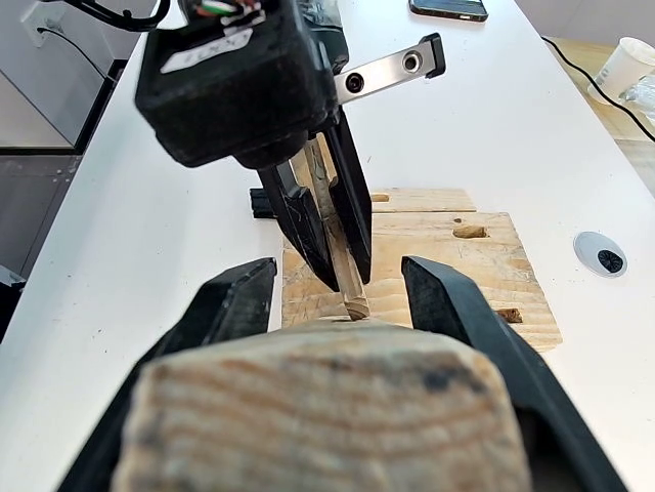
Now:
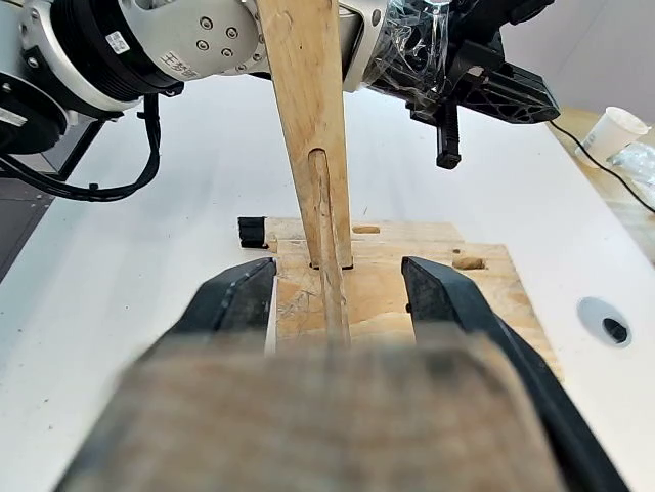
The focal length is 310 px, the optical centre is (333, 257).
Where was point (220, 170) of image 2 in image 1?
hidden
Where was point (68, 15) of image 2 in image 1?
out of view
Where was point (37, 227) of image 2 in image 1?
[69, 195]
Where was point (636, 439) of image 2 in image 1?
[623, 359]
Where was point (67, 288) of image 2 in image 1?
[103, 247]
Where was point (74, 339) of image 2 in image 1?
[116, 289]
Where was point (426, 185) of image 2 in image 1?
[428, 132]
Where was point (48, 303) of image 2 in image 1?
[89, 261]
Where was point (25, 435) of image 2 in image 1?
[84, 365]
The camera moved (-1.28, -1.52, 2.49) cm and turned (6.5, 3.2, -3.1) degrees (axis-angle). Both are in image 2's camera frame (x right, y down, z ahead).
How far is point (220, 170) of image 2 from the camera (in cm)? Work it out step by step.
In image 1: hidden, so can't triangulate
Estimated depth ≈ 37.7 cm
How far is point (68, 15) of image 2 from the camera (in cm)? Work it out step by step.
In image 1: out of view, so can't triangulate
Estimated depth ≈ 15.7 cm
